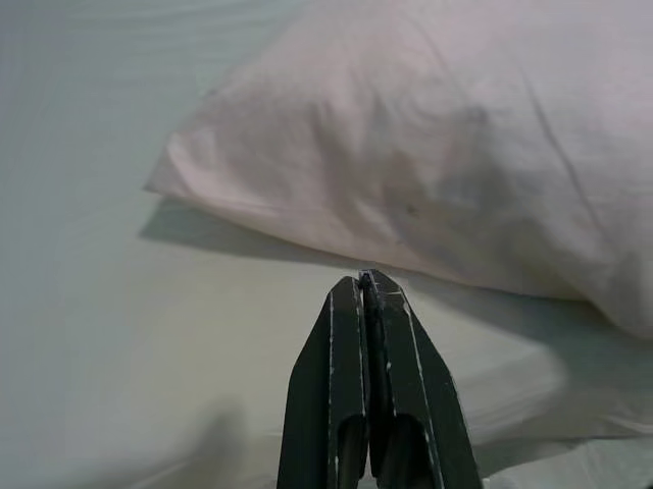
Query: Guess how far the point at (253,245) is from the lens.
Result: 0.325 meters
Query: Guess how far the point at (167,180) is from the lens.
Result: 0.283 meters
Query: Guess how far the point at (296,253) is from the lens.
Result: 0.314 meters
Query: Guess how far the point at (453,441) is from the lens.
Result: 0.064 meters
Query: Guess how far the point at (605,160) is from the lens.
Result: 0.178 meters
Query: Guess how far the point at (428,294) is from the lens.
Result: 0.276 meters
